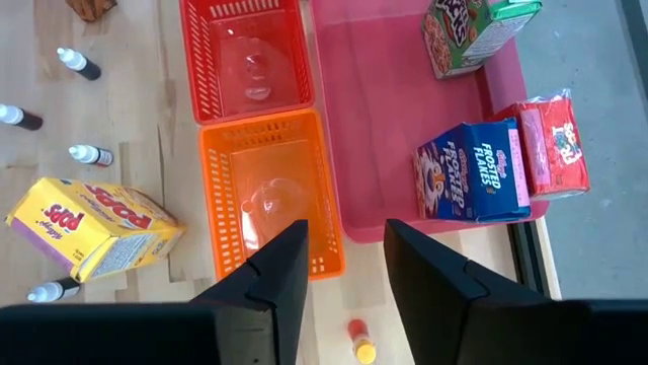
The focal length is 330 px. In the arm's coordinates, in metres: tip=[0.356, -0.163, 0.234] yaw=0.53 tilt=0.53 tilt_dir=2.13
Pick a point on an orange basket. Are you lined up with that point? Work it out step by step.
Orange basket: at (269, 193)
Where the gripper would land: (339, 238)
Gap right in the image ≈ -0.072 m
Gap up in the image ≈ 0.047 m
Image right, in the arm's axes = (cos(yaw), sin(yaw)) = (cos(0.53), sin(0.53)) = (0.863, 0.506)
Image up, in the arm's axes = (-sin(yaw), cos(yaw)) = (-0.506, 0.863)
Move = gap right × image right + gap up × image up = -0.072 × (0.863, 0.506) + 0.047 × (-0.506, 0.863) = (-0.086, 0.004) m
Goal = tip + move = (0.356, -0.163) + (-0.086, 0.004) = (0.270, -0.159) m
Length of the move = √((-0.086)² + 0.004²) = 0.086 m
Lined up (within 0.02 m)? 0.086 ≥ 0.02, so no
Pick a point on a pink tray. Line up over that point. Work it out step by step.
Pink tray: at (375, 121)
Where the gripper would land: (339, 238)
Gap right in the image ≈ 0.040 m
Gap up in the image ≈ 0.126 m
Image right, in the arm's axes = (cos(yaw), sin(yaw)) = (cos(0.53), sin(0.53)) = (0.863, 0.506)
Image up, in the arm's axes = (-sin(yaw), cos(yaw)) = (-0.506, 0.863)
Move = gap right × image right + gap up × image up = 0.040 × (0.863, 0.506) + 0.126 × (-0.506, 0.863) = (-0.029, 0.129) m
Goal = tip + move = (0.356, -0.163) + (-0.029, 0.129) = (0.327, -0.034) m
Length of the move = √((-0.029)² + 0.129²) = 0.132 m
Lined up before moving (within 0.02 m)? 0.132 ≥ 0.02, so no
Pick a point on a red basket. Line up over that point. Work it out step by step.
Red basket: at (248, 56)
Where the gripper would land: (339, 238)
Gap right in the image ≈ -0.100 m
Gap up in the image ≈ 0.200 m
Image right, in the arm's axes = (cos(yaw), sin(yaw)) = (cos(0.53), sin(0.53)) = (0.863, 0.506)
Image up, in the arm's axes = (-sin(yaw), cos(yaw)) = (-0.506, 0.863)
Move = gap right × image right + gap up × image up = -0.100 × (0.863, 0.506) + 0.200 × (-0.506, 0.863) = (-0.188, 0.122) m
Goal = tip + move = (0.356, -0.163) + (-0.188, 0.122) = (0.168, -0.041) m
Length of the move = √((-0.188)² + 0.122²) = 0.224 m
Lined up before moving (within 0.02 m)? 0.224 ≥ 0.02, so no
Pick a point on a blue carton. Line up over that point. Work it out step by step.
Blue carton: at (471, 183)
Where the gripper would land: (339, 238)
Gap right in the image ≈ 0.090 m
Gap up in the image ≈ 0.037 m
Image right, in the arm's axes = (cos(yaw), sin(yaw)) = (cos(0.53), sin(0.53)) = (0.863, 0.506)
Image up, in the arm's axes = (-sin(yaw), cos(yaw)) = (-0.506, 0.863)
Move = gap right × image right + gap up × image up = 0.090 × (0.863, 0.506) + 0.037 × (-0.506, 0.863) = (0.059, 0.077) m
Goal = tip + move = (0.356, -0.163) + (0.059, 0.077) = (0.415, -0.086) m
Length of the move = √(0.059² + 0.077²) = 0.097 m
Lined up before moving (within 0.02 m)? 0.097 ≥ 0.02, so no
